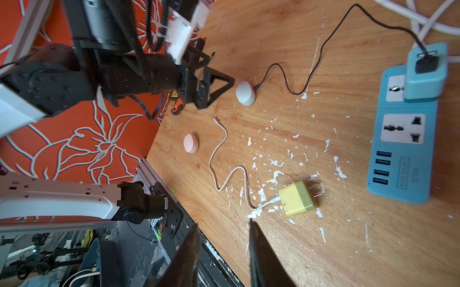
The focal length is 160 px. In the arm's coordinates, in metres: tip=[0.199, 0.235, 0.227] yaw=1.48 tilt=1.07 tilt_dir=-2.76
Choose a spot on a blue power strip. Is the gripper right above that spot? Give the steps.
Blue power strip: pixel (403, 140)
Where the gripper would land: (317, 225)
Gap right in the image: about 0.117 m
Gap up in the image: about 0.085 m
Image right, in the arm's axes = (cos(yaw), sin(yaw)) = (cos(1.48), sin(1.48)) = (0.091, 0.996)
Image up, in the arm's axes = (-sin(yaw), cos(yaw)) = (-0.996, 0.091)
Move = gap right * image right + gap up * image up = 0.117 * (0.091, 0.996) + 0.085 * (-0.996, 0.091) = (-0.074, 0.124) m
Goal = tip + move = (0.199, 0.235) + (-0.074, 0.124) = (0.125, 0.359) m
Length of the move = sqrt((-0.074)^2 + 0.124^2) = 0.144 m
Lined up (within 0.02 m)? 0.144 >= 0.02, so no
